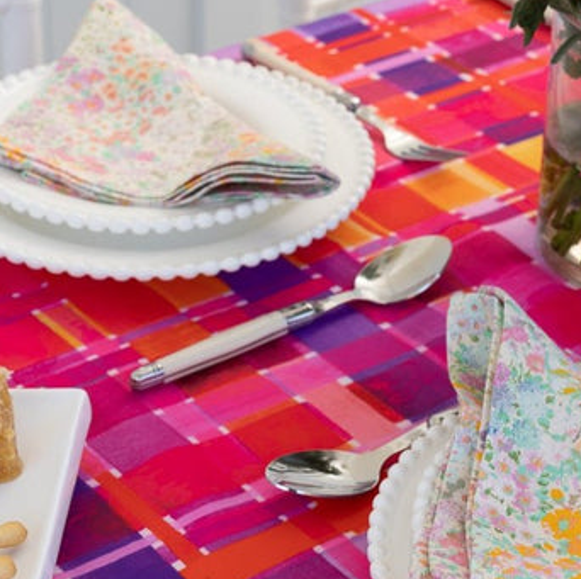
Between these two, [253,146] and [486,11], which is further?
[486,11]

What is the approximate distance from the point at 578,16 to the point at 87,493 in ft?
1.50

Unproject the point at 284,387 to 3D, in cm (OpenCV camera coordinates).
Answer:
(0, 7, 117)

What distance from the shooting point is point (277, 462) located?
107cm

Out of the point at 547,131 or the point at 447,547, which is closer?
the point at 447,547

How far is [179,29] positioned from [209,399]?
2006 mm

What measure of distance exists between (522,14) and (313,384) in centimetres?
30

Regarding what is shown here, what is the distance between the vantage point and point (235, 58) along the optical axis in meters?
1.59

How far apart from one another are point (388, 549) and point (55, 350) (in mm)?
345

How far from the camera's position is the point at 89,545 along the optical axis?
1.03m

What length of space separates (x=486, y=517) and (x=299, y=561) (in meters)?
0.13

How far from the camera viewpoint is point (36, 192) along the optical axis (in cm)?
129

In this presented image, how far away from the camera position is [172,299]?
1270mm

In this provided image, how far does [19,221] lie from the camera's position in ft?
4.25

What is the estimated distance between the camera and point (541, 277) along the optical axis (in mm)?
1288

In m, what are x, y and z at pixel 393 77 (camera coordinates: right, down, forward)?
(0.10, -0.20, 1.58)

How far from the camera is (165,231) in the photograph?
1.26 m

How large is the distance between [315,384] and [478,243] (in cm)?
23

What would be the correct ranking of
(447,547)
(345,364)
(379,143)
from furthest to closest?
(379,143) > (345,364) > (447,547)

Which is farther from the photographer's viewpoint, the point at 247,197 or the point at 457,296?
the point at 247,197

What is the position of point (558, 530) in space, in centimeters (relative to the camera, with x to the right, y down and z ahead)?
(15, 14, 96)

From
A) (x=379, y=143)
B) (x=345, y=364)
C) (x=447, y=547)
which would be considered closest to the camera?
(x=447, y=547)

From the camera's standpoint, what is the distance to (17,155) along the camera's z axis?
1.30 m
